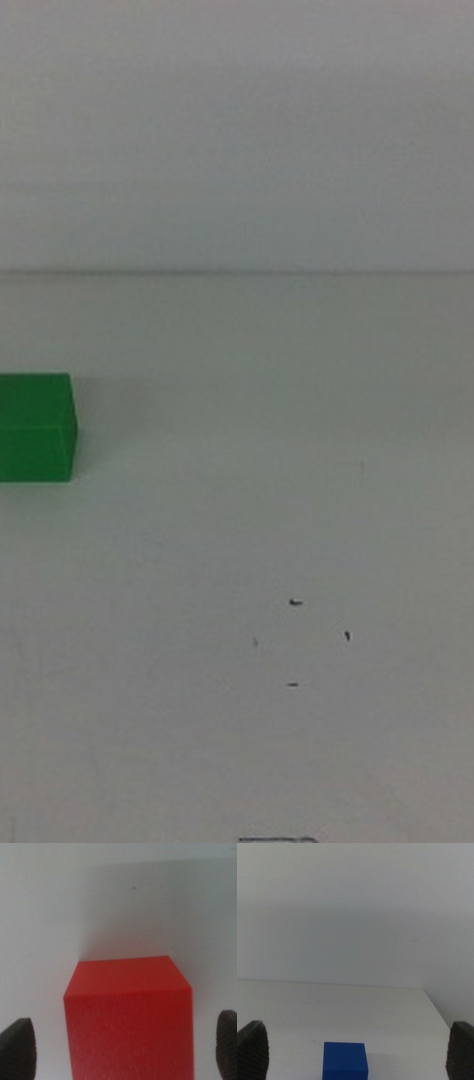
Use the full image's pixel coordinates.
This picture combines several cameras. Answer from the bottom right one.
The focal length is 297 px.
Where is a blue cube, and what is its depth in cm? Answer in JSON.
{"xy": [344, 1060], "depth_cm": 33.9}
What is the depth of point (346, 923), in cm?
63.5
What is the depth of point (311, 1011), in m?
0.55
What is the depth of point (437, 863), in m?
0.60
